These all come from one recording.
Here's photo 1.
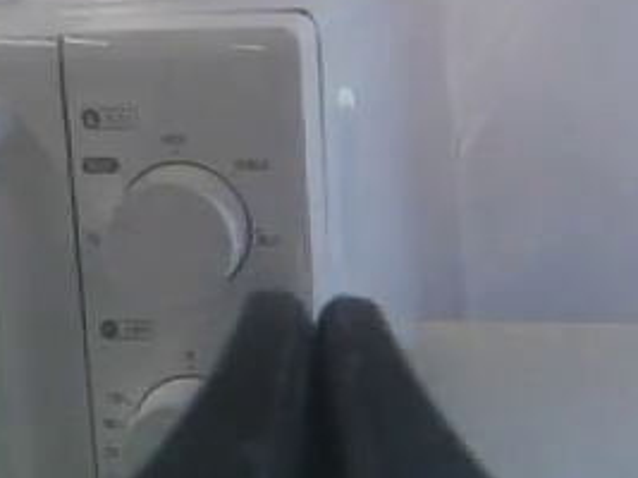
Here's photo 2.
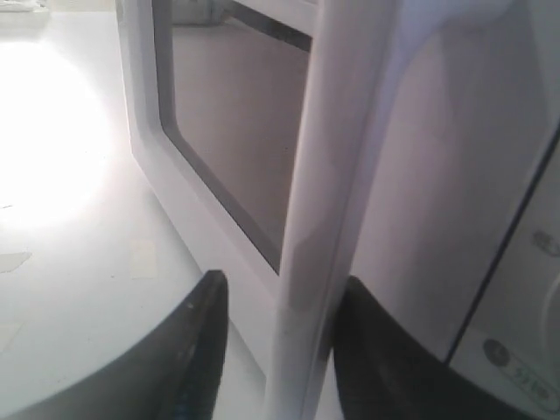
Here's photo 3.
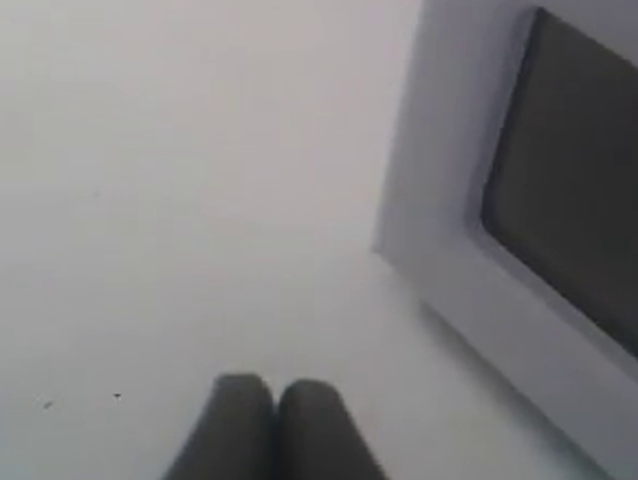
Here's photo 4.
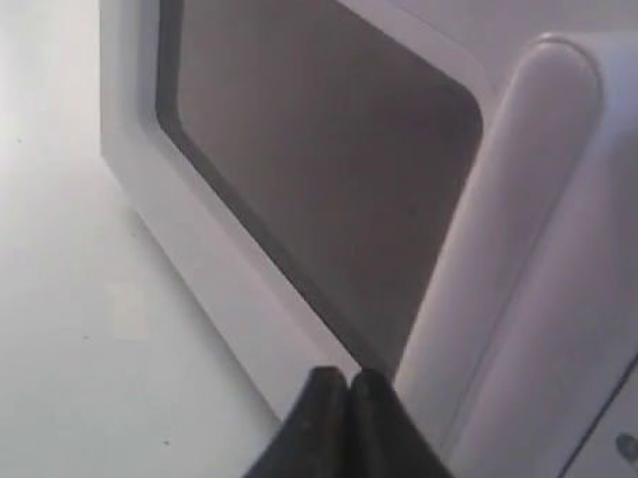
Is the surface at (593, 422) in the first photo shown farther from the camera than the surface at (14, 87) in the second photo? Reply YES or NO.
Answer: YES
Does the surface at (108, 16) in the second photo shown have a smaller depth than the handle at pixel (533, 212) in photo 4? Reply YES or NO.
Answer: NO
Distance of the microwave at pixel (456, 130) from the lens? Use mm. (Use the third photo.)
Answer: 484 mm
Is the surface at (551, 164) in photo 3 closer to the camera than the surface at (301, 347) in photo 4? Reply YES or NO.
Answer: NO
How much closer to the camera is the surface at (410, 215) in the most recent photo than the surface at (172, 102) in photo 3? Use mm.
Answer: 470 mm
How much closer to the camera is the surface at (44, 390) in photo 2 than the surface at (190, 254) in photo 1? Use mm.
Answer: 165 mm
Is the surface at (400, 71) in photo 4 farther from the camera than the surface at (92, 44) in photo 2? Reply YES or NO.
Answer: NO
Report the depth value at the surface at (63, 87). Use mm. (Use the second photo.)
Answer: 519 mm
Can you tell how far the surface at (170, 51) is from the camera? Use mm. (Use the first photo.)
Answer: 377 mm
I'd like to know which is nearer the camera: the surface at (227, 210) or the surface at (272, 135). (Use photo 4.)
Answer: the surface at (272, 135)
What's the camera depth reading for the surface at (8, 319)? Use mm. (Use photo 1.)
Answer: 396 mm
